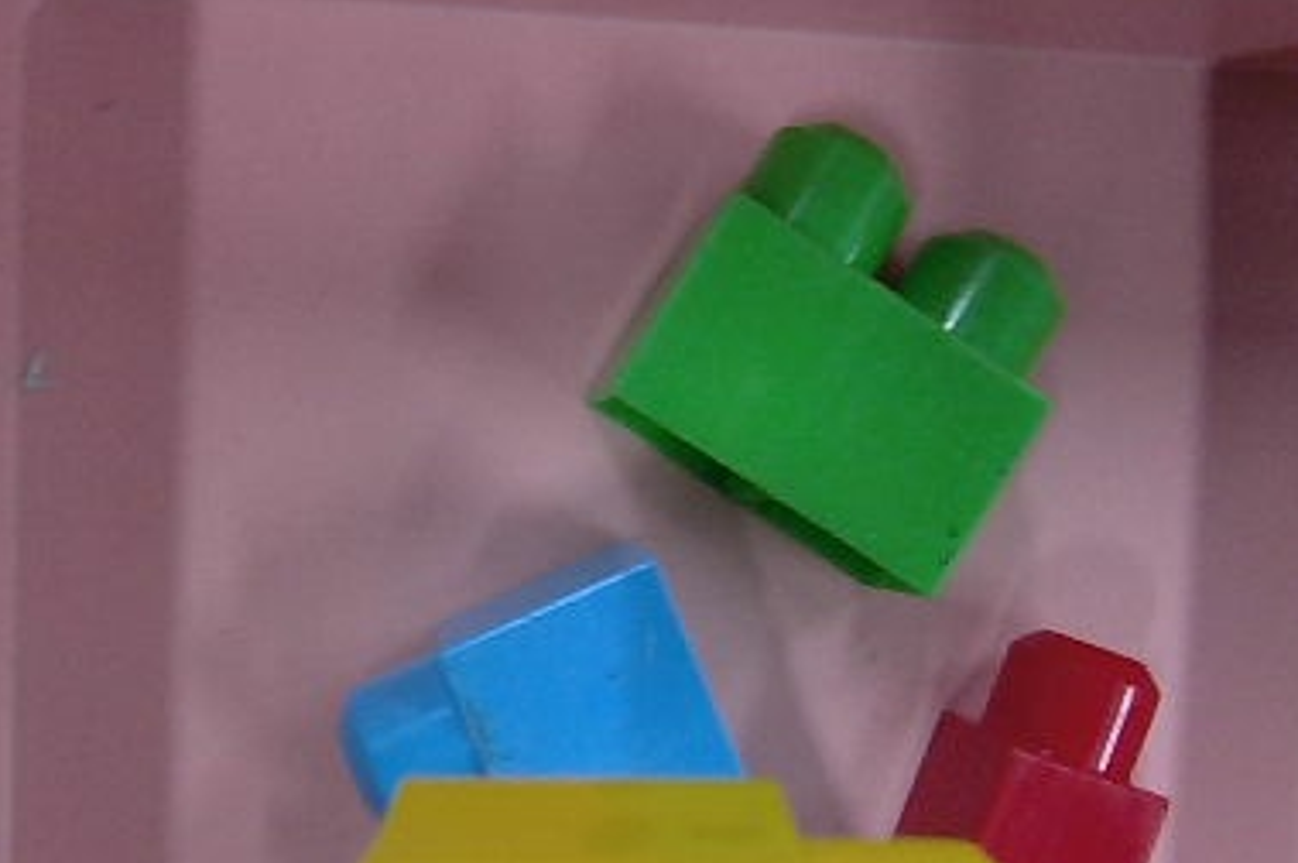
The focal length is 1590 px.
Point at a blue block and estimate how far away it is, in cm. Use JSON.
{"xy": [570, 676], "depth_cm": 25.0}
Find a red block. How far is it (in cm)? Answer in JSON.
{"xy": [1029, 779], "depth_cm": 26.3}
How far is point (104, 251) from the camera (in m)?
0.27
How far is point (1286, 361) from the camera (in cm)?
29.8
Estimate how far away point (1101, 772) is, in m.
0.27
